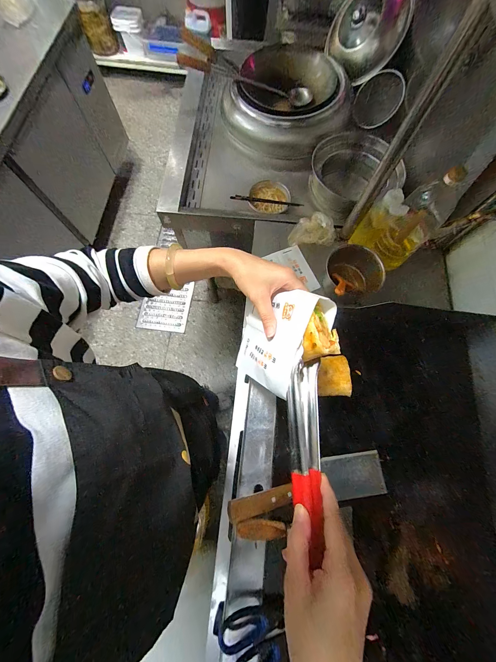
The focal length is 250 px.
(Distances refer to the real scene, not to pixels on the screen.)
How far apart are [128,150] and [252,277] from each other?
203.7 cm

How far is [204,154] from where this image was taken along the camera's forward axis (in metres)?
0.972

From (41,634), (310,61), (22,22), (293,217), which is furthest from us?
(22,22)

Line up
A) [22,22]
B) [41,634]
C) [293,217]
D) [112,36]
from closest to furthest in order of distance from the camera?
[41,634] → [293,217] → [22,22] → [112,36]

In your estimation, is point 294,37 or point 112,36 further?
point 112,36

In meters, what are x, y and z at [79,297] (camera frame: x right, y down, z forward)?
(-0.206, -0.041, 0.300)

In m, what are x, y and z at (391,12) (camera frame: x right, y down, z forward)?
(0.517, -1.148, 0.884)

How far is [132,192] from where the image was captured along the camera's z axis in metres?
1.730

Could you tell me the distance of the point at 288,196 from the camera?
2.805ft

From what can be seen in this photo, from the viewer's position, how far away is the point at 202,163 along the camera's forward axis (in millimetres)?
945

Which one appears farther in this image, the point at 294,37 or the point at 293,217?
the point at 294,37

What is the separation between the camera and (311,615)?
18.7cm

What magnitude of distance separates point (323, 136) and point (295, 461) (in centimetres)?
107.6

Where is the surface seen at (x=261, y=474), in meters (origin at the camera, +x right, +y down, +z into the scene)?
(0.024, 0.258, 0.440)

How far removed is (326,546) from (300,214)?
83.6cm

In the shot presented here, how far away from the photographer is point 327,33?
105.5 centimetres

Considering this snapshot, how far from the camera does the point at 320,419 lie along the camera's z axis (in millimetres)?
505

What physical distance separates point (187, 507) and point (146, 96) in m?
2.838

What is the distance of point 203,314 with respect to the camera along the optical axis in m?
1.508

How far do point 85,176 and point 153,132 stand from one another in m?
1.166

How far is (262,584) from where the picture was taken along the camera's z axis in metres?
0.403

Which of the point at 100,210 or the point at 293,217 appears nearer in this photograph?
the point at 293,217

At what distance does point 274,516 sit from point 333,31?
5.699ft
